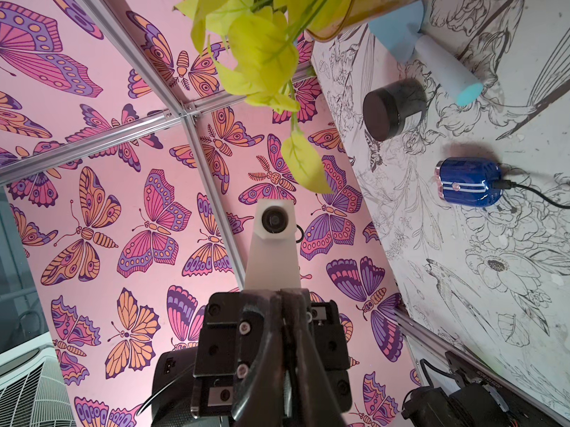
Please report the distance between the lens and the surface at <98, 330>. Give it in centimetres.
Answer: 69.7
The surface at <298, 155> or the surface at <517, 90>: which one is farther away from the camera?
Answer: surface at <517, 90>
From this vantage point, how far off is the surface at <513, 47>? Give it in centimetres.
Answer: 21.0
For this image, determine the depth of the surface at <552, 377>. Give it in centimetres.
Answer: 29.3
Could you estimate how far the surface at <376, 356> is from the camera? Give it in centimetres.
Answer: 72.4
What's the depth to the surface at <162, 171>? Give it in centimetres.
Answer: 72.1
